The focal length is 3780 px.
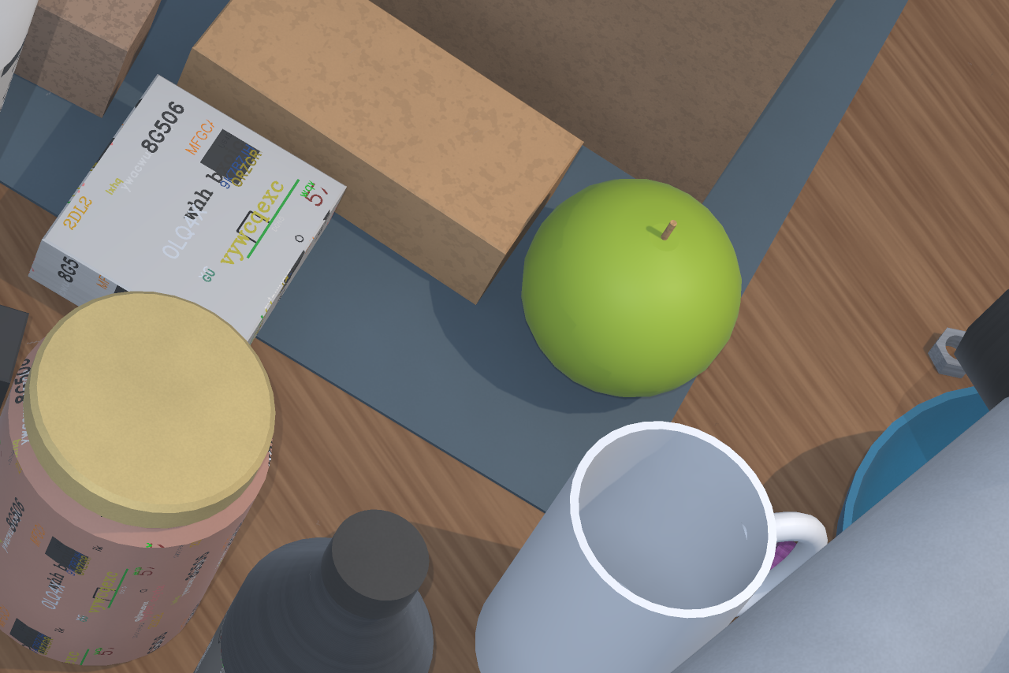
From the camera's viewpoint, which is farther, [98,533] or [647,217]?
[647,217]

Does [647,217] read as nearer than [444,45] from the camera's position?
Yes

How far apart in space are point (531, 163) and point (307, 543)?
10.16 inches

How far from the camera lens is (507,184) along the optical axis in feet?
4.511

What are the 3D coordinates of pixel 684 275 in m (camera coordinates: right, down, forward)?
(0.064, -0.022, 1.338)

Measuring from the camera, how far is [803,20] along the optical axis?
1333 mm

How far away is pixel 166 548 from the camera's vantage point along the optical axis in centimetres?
119.8

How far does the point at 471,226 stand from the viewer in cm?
136.1

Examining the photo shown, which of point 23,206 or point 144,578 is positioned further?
point 23,206

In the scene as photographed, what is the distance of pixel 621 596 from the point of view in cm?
122.6

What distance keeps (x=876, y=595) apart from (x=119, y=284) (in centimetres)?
53.9

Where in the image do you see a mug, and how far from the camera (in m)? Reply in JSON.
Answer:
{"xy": [654, 544], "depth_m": 1.322}

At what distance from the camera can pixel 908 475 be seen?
1.378 metres

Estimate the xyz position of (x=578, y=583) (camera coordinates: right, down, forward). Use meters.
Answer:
(0.024, 0.081, 1.238)

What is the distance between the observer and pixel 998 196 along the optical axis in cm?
149.1

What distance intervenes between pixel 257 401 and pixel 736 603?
0.171 meters

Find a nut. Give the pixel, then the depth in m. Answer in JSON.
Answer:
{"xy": [943, 355], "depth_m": 1.435}

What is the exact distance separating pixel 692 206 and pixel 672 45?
62mm

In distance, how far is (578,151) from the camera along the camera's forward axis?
144.0 cm
